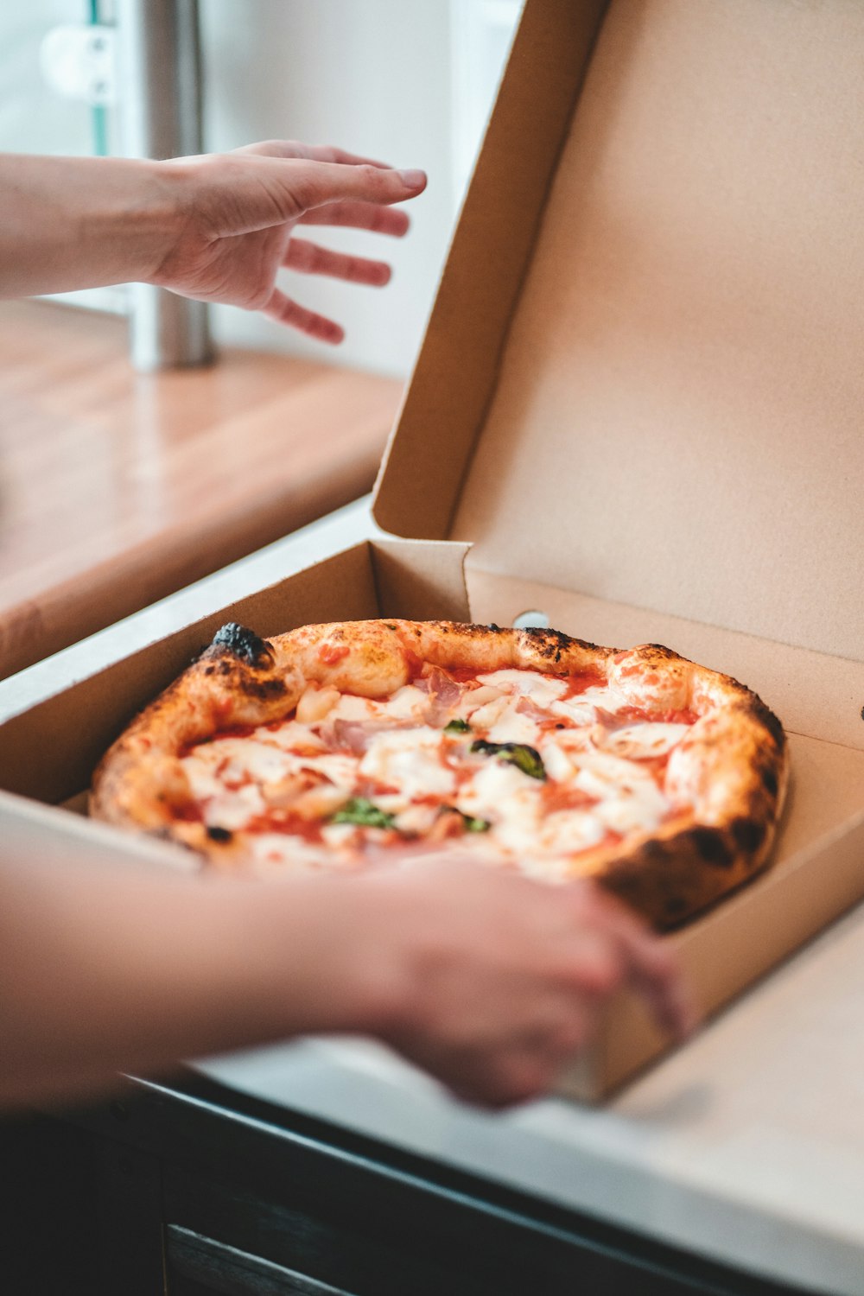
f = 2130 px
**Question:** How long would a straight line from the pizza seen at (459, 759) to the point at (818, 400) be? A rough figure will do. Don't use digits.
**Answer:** eleven inches

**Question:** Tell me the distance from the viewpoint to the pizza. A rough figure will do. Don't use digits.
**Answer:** thirty-seven inches

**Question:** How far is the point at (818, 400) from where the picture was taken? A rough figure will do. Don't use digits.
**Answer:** forty-one inches

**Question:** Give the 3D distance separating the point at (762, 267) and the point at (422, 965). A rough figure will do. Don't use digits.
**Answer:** nineteen inches

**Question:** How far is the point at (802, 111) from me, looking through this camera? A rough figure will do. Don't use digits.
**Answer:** forty-two inches

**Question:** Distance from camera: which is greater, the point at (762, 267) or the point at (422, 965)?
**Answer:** the point at (762, 267)

